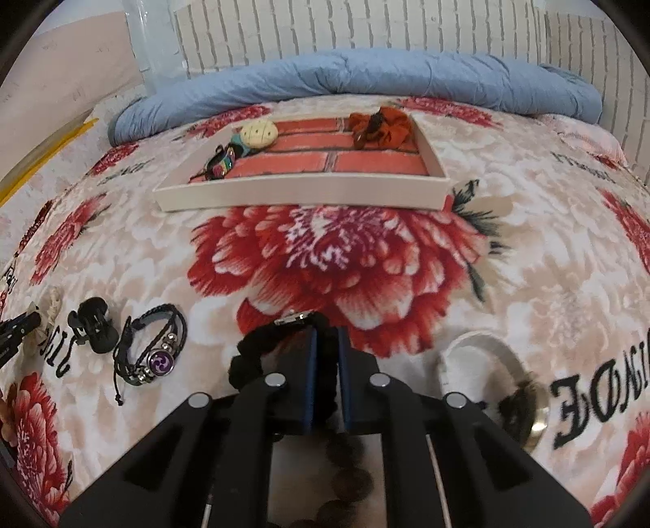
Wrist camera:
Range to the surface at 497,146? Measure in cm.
roughly 30.7 centimeters

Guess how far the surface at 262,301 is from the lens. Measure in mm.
roughly 170 millimeters

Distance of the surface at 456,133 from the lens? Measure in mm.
roughly 351 millimeters

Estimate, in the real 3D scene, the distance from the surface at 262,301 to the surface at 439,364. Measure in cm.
roughly 12.0 centimeters

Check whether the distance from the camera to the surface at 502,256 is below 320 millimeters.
yes

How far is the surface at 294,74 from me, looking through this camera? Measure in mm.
roughly 572 millimeters

